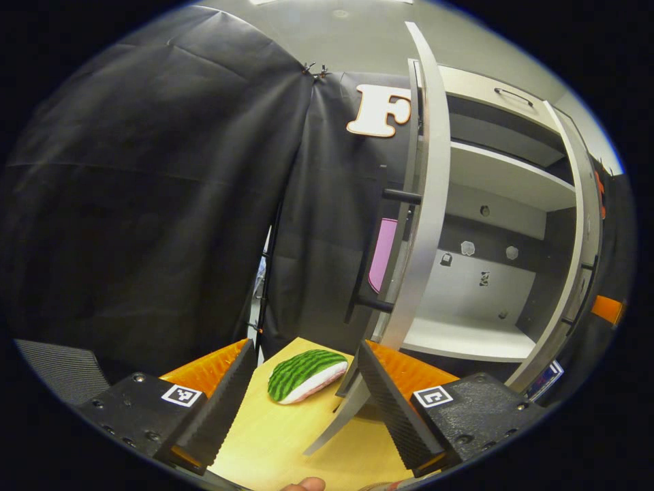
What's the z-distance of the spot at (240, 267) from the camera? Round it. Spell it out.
sixty-two centimetres
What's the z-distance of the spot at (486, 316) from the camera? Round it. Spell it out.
fifty centimetres
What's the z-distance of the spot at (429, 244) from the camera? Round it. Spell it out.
eleven centimetres
